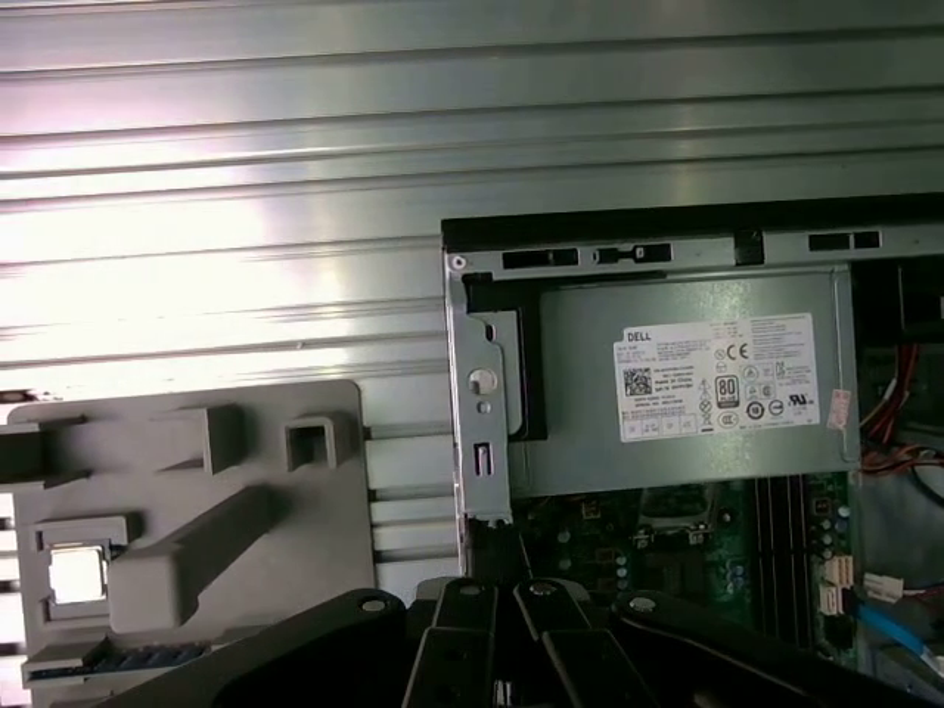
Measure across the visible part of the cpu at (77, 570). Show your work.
Actual span ≈ 3.3 cm
Edge pixels: (77, 547), (77, 602)
Span in pixels = 602 − 547 = 55 px
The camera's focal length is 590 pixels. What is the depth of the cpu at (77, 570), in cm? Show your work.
Distance from the camera = focal length × actual span / span in pixels = 590 × 3.3 / 55 = 35.4 cm
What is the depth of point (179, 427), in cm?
36.1
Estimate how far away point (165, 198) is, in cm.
36.6
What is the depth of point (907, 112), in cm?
37.6
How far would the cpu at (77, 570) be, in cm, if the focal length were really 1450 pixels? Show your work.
Distance from the camera = focal length × actual span / span in pixels = 1450 × 3.3 / 55 = 87.0 cm
